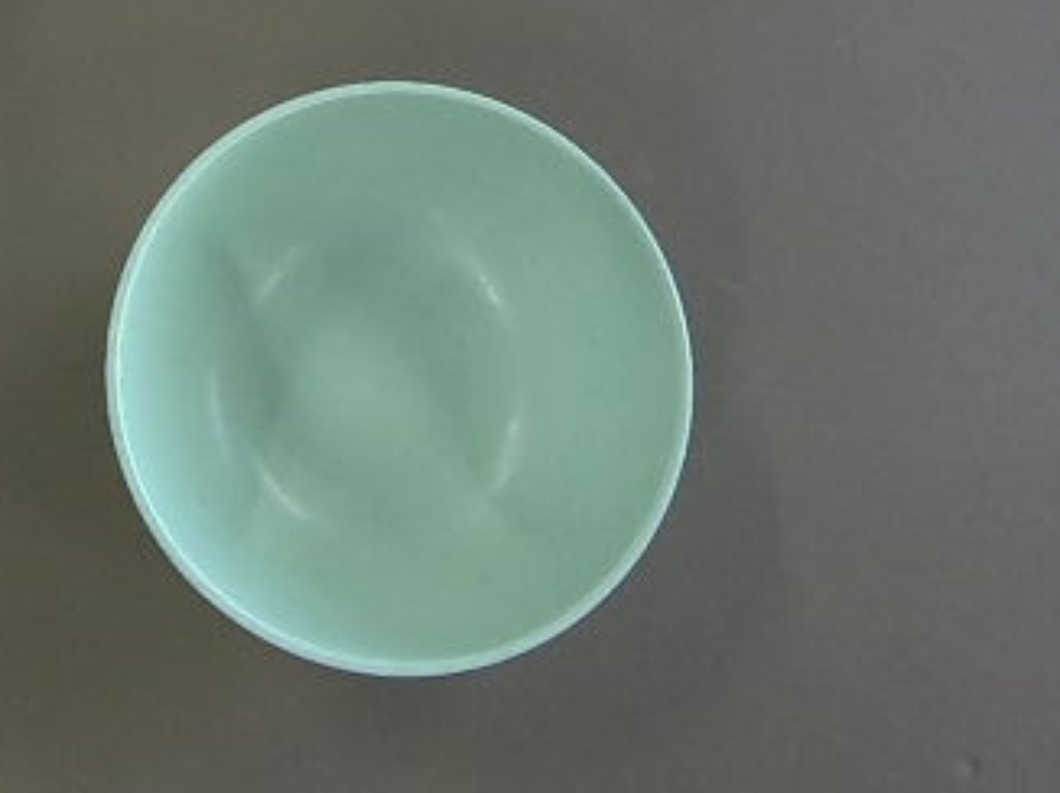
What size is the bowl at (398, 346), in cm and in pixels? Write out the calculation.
Physical size: about 13.4 cm
Edges: (399, 82), (399, 674)
Size in the image = 674 - 82 = 592 px
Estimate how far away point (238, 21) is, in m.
0.42
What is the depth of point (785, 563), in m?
0.40
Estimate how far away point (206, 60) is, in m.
0.41
